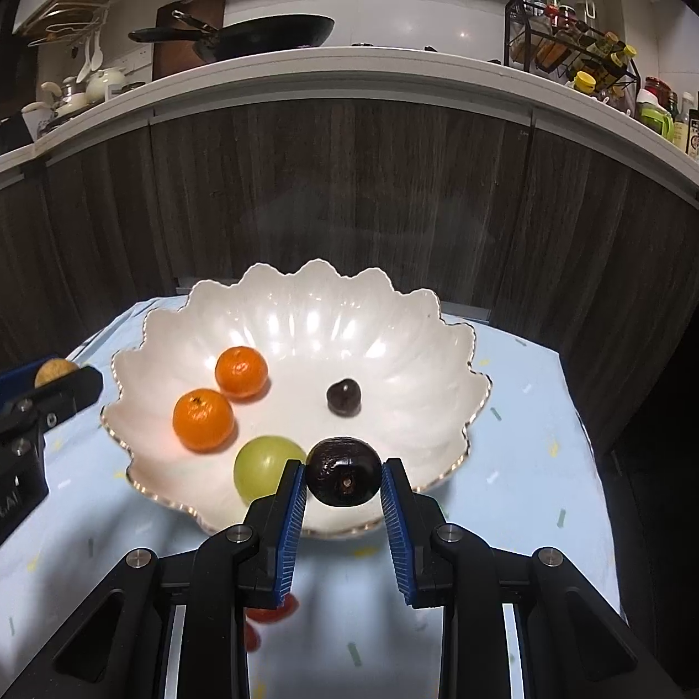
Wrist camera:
Operator: Of the white scalloped bowl and the green fruit located at x=259, y=464, which sits deeper in the scene?
Robot: the white scalloped bowl
Operator: Please work out how wide the dark fruit located at x=342, y=474 is.
Robot: ~2.7 cm
Operator: Guess how far the dark fruit located at x=342, y=474 is from the lens.
Robot: ~11.6 cm
